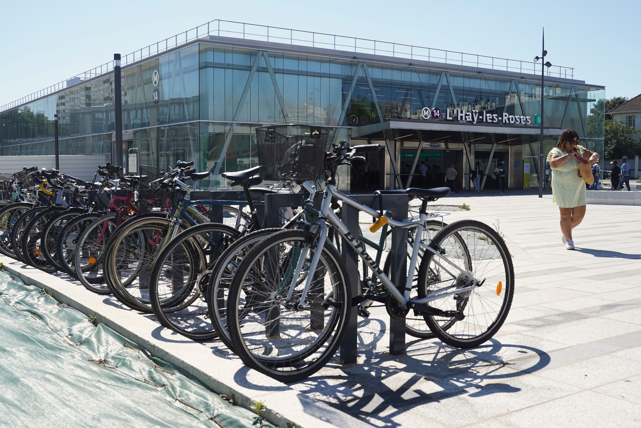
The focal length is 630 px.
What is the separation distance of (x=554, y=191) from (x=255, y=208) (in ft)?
20.6

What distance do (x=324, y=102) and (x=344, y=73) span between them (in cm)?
191

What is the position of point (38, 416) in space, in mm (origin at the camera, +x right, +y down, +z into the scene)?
(-1343, 962, 3018)

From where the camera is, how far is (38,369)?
3.71 metres

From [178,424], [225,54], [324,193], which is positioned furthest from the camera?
[225,54]

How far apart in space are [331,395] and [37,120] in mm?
54478

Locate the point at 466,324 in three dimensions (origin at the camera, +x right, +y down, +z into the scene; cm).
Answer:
(109, 82, 470)

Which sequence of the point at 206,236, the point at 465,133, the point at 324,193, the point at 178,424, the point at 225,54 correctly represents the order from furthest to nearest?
the point at 465,133, the point at 225,54, the point at 206,236, the point at 324,193, the point at 178,424

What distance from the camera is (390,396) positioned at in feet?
11.0

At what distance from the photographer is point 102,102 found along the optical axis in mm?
38954

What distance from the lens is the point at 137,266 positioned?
5.36m

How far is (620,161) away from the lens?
208 ft

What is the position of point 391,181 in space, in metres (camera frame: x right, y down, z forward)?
(3.96, -1.82, 35.37)

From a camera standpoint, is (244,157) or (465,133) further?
(465,133)

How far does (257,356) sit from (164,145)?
2832cm

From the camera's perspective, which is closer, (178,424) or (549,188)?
(178,424)

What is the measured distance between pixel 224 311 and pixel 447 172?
31.3 m

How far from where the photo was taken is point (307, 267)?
3.59 metres

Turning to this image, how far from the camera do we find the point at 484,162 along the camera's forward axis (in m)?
39.8

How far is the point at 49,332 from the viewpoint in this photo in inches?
186

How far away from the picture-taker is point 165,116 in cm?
3033

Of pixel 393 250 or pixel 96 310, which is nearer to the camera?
pixel 393 250

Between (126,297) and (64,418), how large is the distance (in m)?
2.22
